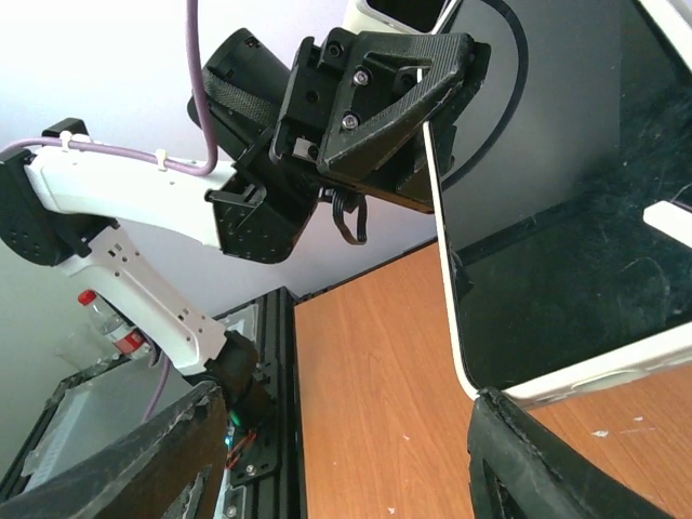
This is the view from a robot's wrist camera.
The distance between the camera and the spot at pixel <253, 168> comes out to 288 millimeters.
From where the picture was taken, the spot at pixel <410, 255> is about 774 millimeters away.
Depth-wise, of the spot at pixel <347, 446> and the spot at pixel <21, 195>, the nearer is the spot at pixel <21, 195>.
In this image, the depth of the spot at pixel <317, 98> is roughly 204 millimeters.
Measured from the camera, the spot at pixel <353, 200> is 252 millimeters away.
